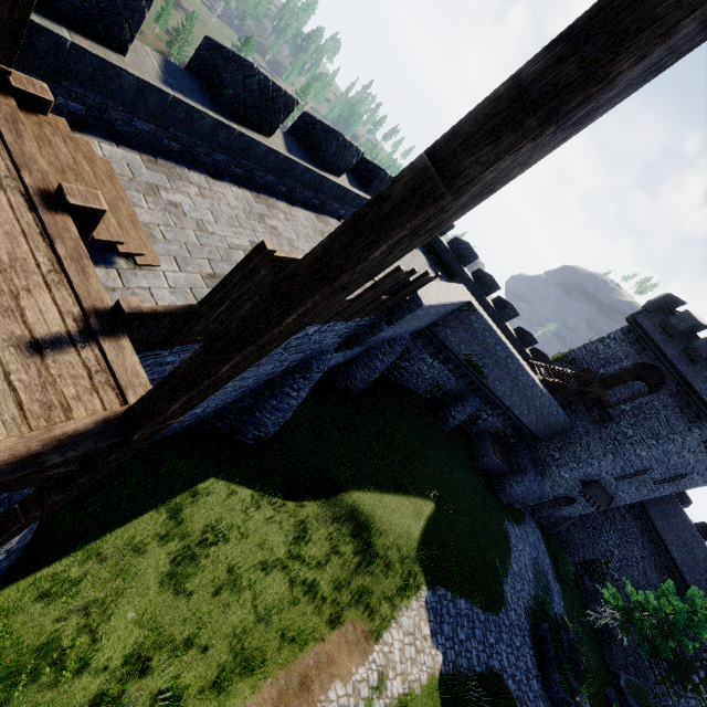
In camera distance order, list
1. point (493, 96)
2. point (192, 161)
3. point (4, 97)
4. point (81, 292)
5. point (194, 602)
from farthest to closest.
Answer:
point (194, 602) → point (192, 161) → point (4, 97) → point (81, 292) → point (493, 96)

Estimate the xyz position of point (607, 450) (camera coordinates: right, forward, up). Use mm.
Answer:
(17862, 24906, -6810)

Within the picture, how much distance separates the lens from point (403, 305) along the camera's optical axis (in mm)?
11109

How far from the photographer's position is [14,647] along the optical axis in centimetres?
679

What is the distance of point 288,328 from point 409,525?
17.0m

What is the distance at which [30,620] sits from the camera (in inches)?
283

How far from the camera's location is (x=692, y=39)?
1.26 metres

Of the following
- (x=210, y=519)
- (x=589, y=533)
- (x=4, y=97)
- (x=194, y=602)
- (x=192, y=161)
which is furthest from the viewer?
(x=589, y=533)

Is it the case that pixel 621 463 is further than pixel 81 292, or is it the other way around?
pixel 621 463

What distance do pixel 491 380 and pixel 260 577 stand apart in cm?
1725

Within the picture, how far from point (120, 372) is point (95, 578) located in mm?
8496

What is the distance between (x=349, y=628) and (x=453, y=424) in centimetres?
1524

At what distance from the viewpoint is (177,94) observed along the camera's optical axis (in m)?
5.47

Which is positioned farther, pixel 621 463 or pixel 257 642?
pixel 621 463

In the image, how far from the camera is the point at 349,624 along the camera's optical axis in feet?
39.7

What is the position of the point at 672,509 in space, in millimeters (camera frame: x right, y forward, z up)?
(28019, 31078, -13742)

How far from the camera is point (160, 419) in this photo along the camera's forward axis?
2.76 metres

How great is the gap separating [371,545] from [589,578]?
30.6 metres

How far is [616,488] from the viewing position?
2780 cm

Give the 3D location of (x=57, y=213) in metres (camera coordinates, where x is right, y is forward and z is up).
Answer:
(-2.84, 3.40, 1.34)

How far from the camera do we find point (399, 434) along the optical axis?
20875mm

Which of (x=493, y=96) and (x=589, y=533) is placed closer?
(x=493, y=96)

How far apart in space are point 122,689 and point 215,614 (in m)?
2.47
